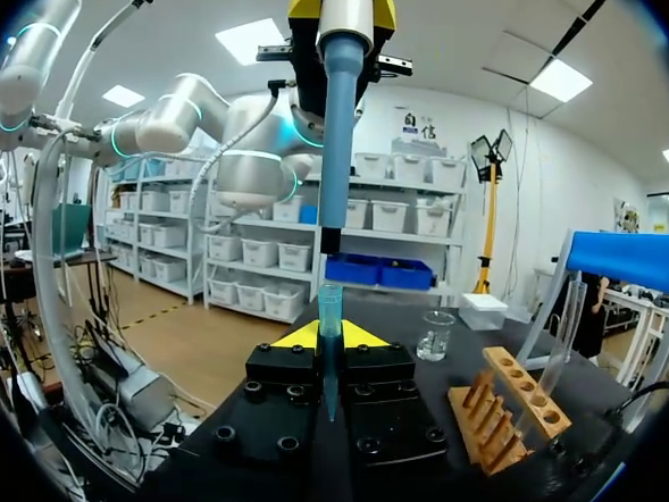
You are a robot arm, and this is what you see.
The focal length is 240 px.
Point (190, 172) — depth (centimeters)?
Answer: 210.8 cm
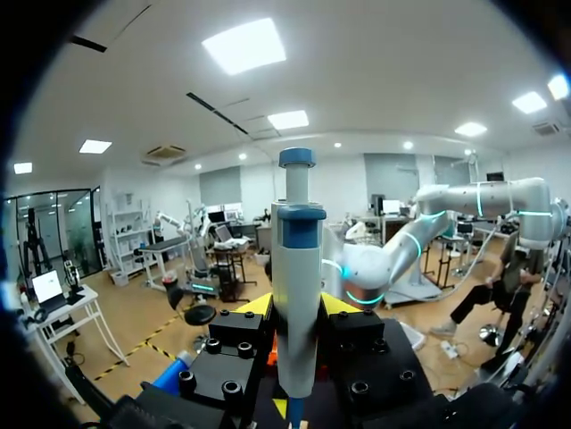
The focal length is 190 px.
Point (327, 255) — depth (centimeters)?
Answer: 35.5 cm
